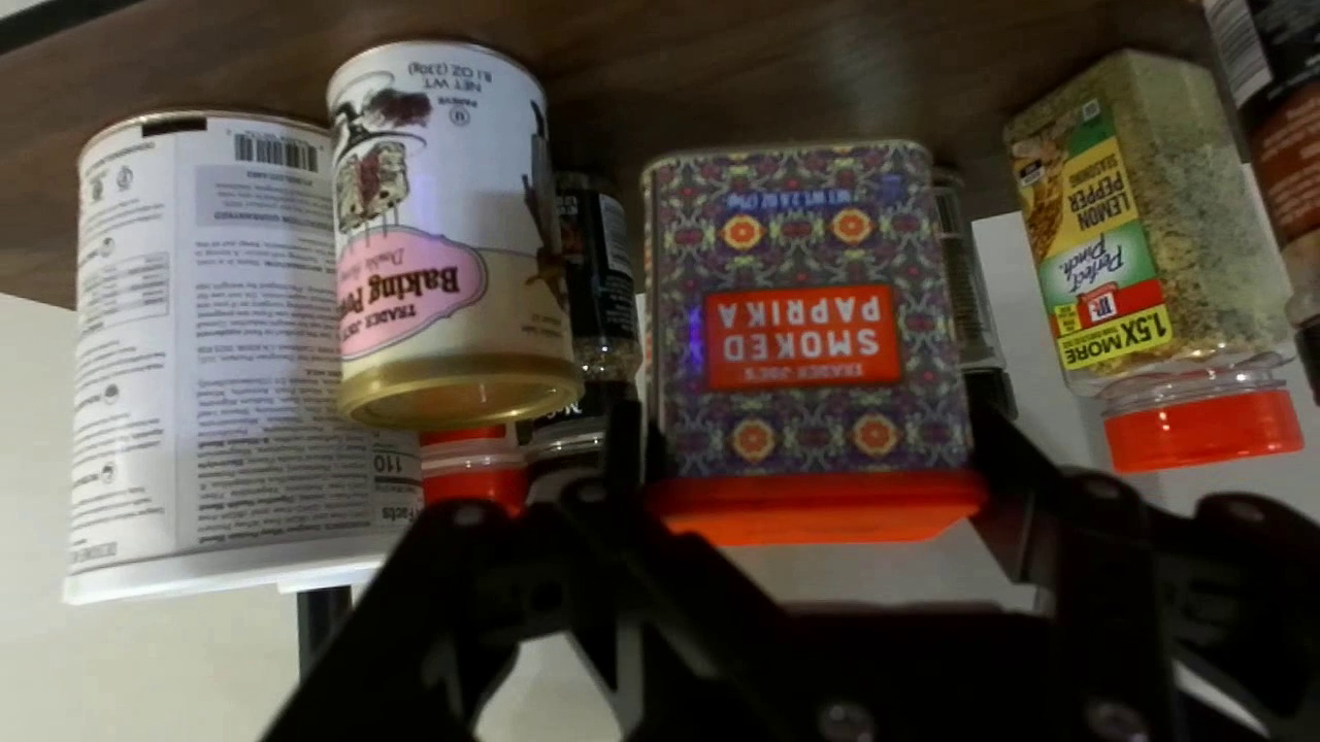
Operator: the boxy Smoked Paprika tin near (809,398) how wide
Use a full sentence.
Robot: The boxy Smoked Paprika tin near (809,398) has a width of 2 inches.
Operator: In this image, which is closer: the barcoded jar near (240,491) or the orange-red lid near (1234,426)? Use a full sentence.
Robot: Of the barcoded jar near (240,491) and the orange-red lid near (1234,426), the shallower in depth is the barcoded jar.
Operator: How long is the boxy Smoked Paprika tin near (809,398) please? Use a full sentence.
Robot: Based on the photo, the length of the boxy Smoked Paprika tin near (809,398) is estimated at 3 inches.
